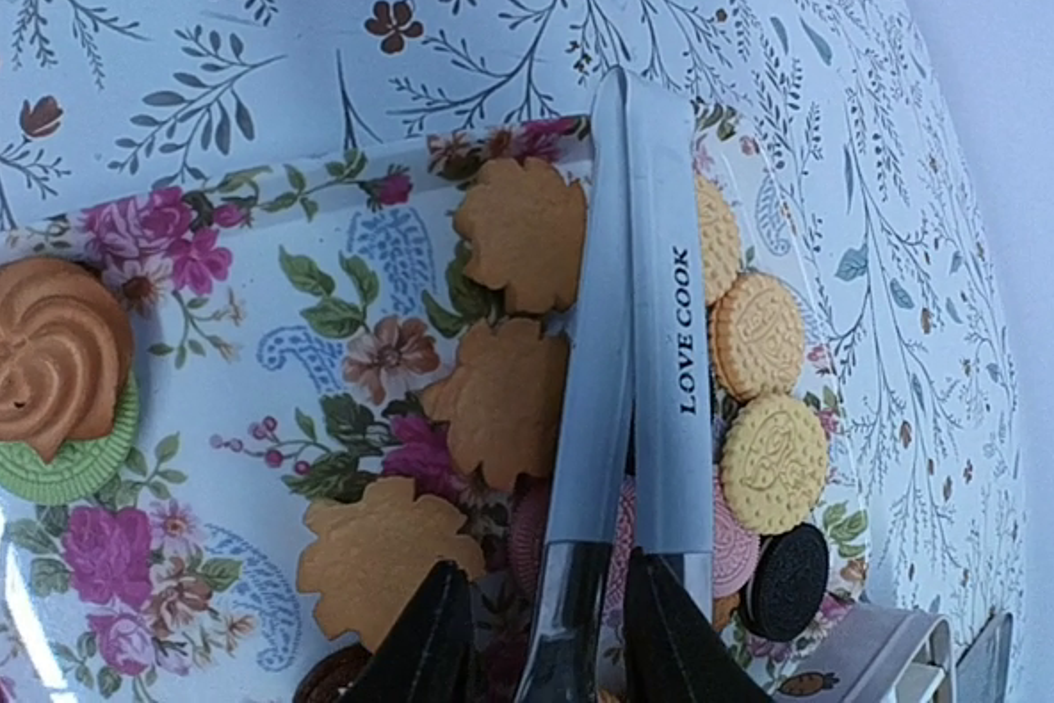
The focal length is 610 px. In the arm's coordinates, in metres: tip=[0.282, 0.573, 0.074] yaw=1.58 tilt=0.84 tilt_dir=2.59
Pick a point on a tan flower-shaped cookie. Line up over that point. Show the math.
Tan flower-shaped cookie: at (378, 547)
Where the gripper would land: (449, 540)
Offset right in the picture ≈ -0.017 m
Offset up in the picture ≈ -0.001 m
Picture right, in the arm's axes = (cos(yaw), sin(yaw)) = (cos(1.58), sin(1.58)) = (-0.009, 1.000)
Picture up, in the arm's axes = (-sin(yaw), cos(yaw)) = (-1.000, -0.009)
Move = offset right × picture right + offset up × picture up = -0.017 × (-0.009, 1.000) + (-0.001) × (-1.000, -0.009) = (0.001, -0.017) m
Target = tip + move = (0.282, 0.573) + (0.001, -0.017) = (0.283, 0.556) m
Length of the move = √(0.001² + (-0.017)²) = 0.017 m
Lined up before moving (within 0.02 m)? 0.017 < 0.02, so yes
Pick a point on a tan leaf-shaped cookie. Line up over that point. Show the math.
Tan leaf-shaped cookie: at (499, 401)
Where the gripper would land: (449, 540)
Offset right in the picture ≈ 0.012 m
Offset up in the picture ≈ 0.033 m
Picture right, in the arm's axes = (cos(yaw), sin(yaw)) = (cos(1.58), sin(1.58)) = (-0.009, 1.000)
Picture up, in the arm's axes = (-sin(yaw), cos(yaw)) = (-1.000, -0.009)
Move = offset right × picture right + offset up × picture up = 0.012 × (-0.009, 1.000) + 0.033 × (-1.000, -0.009) = (-0.033, 0.012) m
Target = tip + move = (0.282, 0.573) + (-0.033, 0.012) = (0.249, 0.585) m
Length of the move = √((-0.033)² + 0.012²) = 0.035 m
Lined up before moving (within 0.02 m)? 0.035 ≥ 0.02, so no
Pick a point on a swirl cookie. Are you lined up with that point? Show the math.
Swirl cookie: at (773, 467)
Where the gripper would land: (449, 540)
Offset right in the picture ≈ 0.109 m
Offset up in the picture ≈ 0.008 m
Picture right, in the arm's axes = (cos(yaw), sin(yaw)) = (cos(1.58), sin(1.58)) = (-0.009, 1.000)
Picture up, in the arm's axes = (-sin(yaw), cos(yaw)) = (-1.000, -0.009)
Move = offset right × picture right + offset up × picture up = 0.109 × (-0.009, 1.000) + 0.008 × (-1.000, -0.009) = (-0.009, 0.109) m
Target = tip + move = (0.282, 0.573) + (-0.009, 0.109) = (0.273, 0.682) m
Length of the move = √((-0.009)² + 0.109²) = 0.109 m
Lined up (within 0.02 m)? 0.109 ≥ 0.02, so no
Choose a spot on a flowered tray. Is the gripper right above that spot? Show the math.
Flowered tray: at (298, 294)
Where the gripper would land: (449, 540)
Offset right in the picture ≈ -0.034 m
Offset up in the picture ≈ 0.057 m
Picture right, in the arm's axes = (cos(yaw), sin(yaw)) = (cos(1.58), sin(1.58)) = (-0.009, 1.000)
Picture up, in the arm's axes = (-sin(yaw), cos(yaw)) = (-1.000, -0.009)
Move = offset right × picture right + offset up × picture up = -0.034 × (-0.009, 1.000) + 0.057 × (-1.000, -0.009) = (-0.057, -0.035) m
Target = tip + move = (0.282, 0.573) + (-0.057, -0.035) = (0.225, 0.538) m
Length of the move = √((-0.057)² + (-0.035)²) = 0.067 m
Lined up (within 0.02 m)? 0.067 ≥ 0.02, so no
